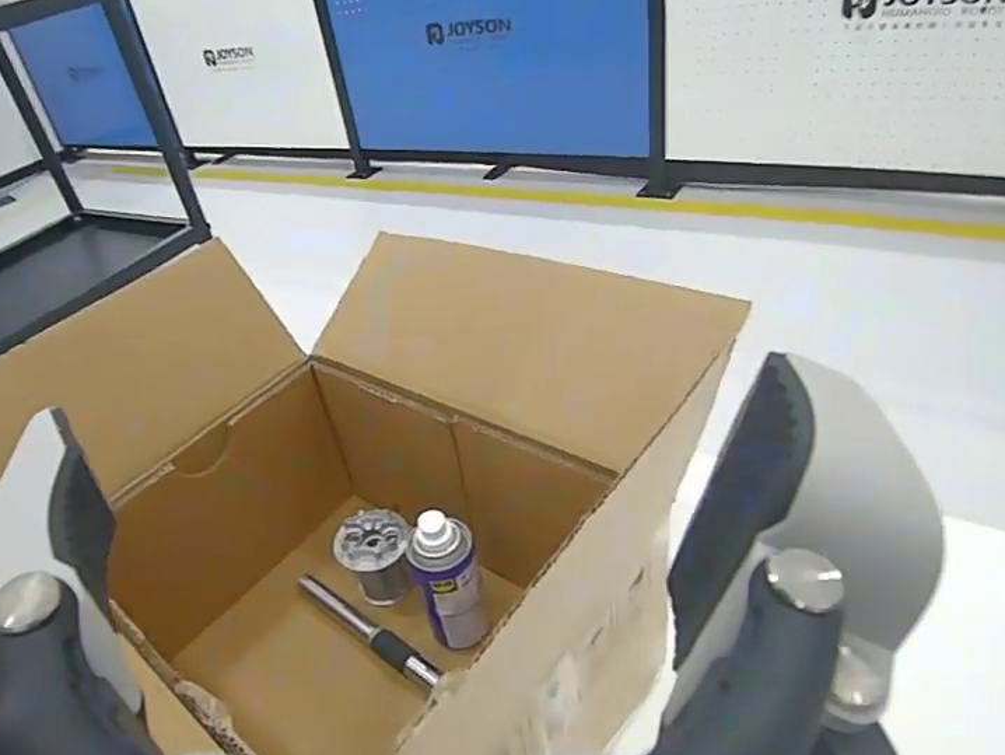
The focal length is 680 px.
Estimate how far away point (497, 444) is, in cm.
43.1
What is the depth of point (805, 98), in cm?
213.5
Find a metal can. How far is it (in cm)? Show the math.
Position in the image: (370, 541)
Opposite edges: (370, 510), (374, 604)
Size in the image = sqrt((374 - 370)^2 + (604 - 510)^2) = 94 px
Physical size: about 6.6 cm
Distance = focal length * physical size / size in the image = 680 * 6.6 / 94 = 47.7 cm
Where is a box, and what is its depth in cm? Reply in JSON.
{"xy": [525, 397], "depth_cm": 41.0}
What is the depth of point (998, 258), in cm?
176.5
